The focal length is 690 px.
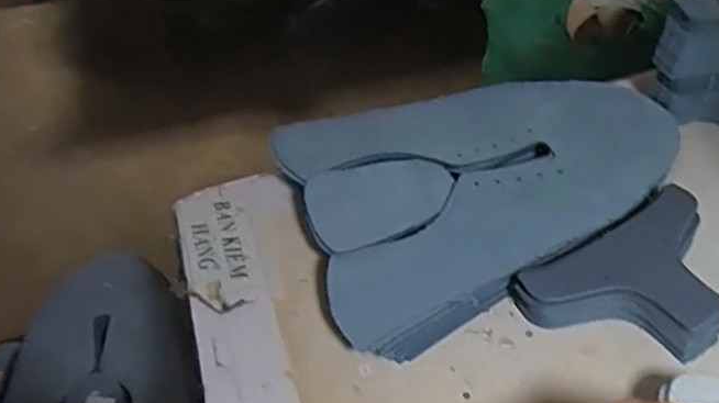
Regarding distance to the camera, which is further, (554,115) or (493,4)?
(493,4)

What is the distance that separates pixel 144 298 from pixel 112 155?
1.265m

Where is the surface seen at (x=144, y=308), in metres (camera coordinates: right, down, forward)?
(-0.253, 0.126, 0.803)

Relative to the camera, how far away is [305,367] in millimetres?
442

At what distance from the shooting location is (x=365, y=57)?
2.130 meters

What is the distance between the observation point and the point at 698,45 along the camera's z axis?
0.514 metres

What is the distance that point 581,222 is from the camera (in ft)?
1.526

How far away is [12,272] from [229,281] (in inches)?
65.75

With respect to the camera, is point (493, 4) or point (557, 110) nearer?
point (557, 110)

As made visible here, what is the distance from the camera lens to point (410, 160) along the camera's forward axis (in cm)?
51.4

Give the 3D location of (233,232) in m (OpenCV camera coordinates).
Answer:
(-0.097, 0.024, 0.524)

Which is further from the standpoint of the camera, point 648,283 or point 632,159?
point 632,159

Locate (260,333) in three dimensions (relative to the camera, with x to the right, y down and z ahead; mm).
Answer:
(-67, 89, 463)

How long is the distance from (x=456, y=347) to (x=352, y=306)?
74mm

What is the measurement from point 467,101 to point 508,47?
70.7 centimetres

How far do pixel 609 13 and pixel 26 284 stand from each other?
1.671 meters

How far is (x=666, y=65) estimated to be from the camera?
532mm

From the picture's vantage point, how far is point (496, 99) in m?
0.550

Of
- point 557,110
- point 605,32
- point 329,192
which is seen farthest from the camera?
point 605,32

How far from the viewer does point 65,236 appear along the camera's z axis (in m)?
1.930

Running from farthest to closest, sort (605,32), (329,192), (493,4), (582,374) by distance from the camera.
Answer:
1. (493,4)
2. (605,32)
3. (329,192)
4. (582,374)

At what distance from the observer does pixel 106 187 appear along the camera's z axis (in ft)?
6.383

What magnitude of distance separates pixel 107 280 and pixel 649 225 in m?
0.639
